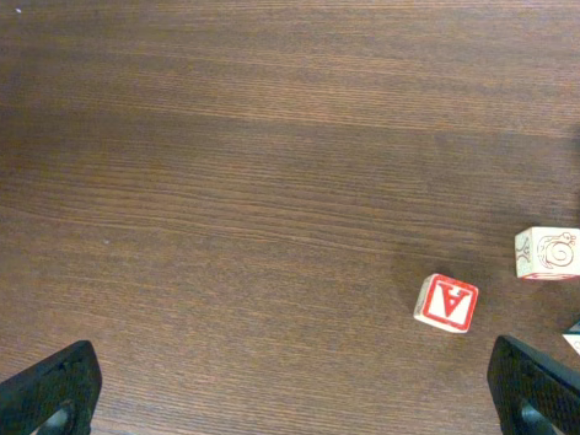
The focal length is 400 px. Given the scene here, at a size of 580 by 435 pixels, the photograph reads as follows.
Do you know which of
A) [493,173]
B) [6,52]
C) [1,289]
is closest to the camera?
[493,173]

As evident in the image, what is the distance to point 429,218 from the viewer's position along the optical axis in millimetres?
304

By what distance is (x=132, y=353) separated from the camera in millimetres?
303

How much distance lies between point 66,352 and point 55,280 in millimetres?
285

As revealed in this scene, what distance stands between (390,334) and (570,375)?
21.7cm

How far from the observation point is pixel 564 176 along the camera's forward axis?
30.1 cm

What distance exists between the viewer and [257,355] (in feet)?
0.95

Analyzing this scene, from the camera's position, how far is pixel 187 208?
1.089 ft

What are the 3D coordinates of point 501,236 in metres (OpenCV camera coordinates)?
(0.158, 0.014, 0.294)

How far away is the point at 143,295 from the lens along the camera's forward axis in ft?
1.03

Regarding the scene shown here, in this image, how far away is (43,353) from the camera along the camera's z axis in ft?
1.02

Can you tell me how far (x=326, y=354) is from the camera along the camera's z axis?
28.5 cm

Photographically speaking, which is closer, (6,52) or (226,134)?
(226,134)

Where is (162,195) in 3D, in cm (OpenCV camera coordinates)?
(-10.7, -1.8, 33.8)

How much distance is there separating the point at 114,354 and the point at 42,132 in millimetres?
219

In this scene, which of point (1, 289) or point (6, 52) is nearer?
point (1, 289)

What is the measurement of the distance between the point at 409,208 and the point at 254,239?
123mm

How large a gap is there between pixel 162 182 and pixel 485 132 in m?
0.27

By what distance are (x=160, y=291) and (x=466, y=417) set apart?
23.8 cm

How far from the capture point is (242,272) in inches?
12.22

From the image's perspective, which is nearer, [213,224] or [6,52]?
[213,224]

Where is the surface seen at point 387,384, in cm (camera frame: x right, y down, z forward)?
(6.8, 11.6, 27.4)

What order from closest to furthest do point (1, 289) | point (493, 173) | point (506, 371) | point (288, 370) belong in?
point (506, 371) → point (288, 370) → point (493, 173) → point (1, 289)
